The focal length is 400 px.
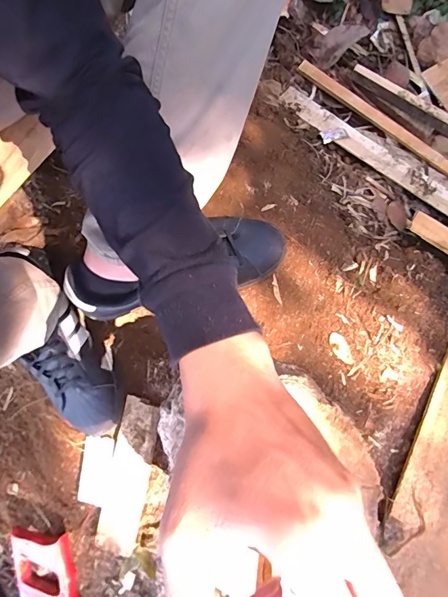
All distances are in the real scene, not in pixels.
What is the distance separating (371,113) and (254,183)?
309mm

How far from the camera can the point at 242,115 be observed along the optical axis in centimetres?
38.2

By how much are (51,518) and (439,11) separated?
42.12 inches

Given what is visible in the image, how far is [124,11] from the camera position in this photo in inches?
13.91

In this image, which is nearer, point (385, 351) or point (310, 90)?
point (385, 351)

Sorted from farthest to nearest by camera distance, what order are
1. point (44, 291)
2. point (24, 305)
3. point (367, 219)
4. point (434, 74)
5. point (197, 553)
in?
point (434, 74) → point (367, 219) → point (44, 291) → point (24, 305) → point (197, 553)

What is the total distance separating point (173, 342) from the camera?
0.790 feet

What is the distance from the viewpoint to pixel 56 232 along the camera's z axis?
2.011 feet

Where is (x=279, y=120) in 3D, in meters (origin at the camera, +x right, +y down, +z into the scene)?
(0.097, -0.311, 0.662)

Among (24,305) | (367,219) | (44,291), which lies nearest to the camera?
(24,305)

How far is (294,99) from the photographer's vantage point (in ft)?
2.28

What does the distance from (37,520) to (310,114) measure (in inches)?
29.88

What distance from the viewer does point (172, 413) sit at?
44.0cm

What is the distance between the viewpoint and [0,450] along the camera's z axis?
66.9 centimetres

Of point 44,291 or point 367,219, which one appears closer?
point 44,291

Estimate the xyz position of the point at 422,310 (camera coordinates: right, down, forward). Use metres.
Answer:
(0.281, 0.015, 0.548)

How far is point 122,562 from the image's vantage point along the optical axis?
0.56 m

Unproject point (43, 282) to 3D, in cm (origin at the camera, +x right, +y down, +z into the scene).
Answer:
(-21.0, -2.4, 50.1)

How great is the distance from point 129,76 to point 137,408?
0.40 m

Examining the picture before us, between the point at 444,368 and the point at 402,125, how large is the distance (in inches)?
17.92

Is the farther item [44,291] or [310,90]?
[310,90]

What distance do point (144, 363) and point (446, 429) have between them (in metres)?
0.40

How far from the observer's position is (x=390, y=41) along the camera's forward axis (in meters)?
0.71
